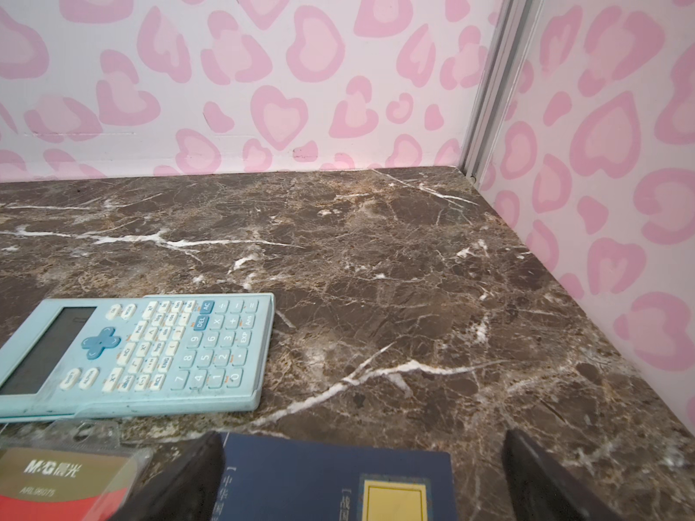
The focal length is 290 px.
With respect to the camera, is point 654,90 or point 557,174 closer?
point 654,90

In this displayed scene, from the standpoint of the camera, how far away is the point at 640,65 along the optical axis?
0.815ft

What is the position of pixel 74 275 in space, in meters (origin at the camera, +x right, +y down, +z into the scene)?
(-0.234, 0.012, 0.263)

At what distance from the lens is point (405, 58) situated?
1.248 ft

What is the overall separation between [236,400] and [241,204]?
0.228 meters

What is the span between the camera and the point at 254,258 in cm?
28.4

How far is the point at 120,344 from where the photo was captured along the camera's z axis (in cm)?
20.1

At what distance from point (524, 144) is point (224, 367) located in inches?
16.76

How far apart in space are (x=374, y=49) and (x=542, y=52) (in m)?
0.204

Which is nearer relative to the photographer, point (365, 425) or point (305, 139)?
point (365, 425)

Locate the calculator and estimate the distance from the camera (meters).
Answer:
(129, 351), 0.196 meters

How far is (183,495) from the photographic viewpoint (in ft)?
0.245

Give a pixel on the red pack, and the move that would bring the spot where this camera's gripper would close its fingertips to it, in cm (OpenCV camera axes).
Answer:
(38,477), offset (-16.2, 5.2, 6.1)

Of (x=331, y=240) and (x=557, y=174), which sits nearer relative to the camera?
(x=331, y=240)

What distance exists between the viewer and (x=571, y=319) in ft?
0.801

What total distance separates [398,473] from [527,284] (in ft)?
0.680

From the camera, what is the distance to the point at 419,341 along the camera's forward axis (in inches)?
8.82

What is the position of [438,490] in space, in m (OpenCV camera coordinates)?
(0.047, 0.110, 0.146)

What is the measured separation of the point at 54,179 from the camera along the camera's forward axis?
0.398 metres
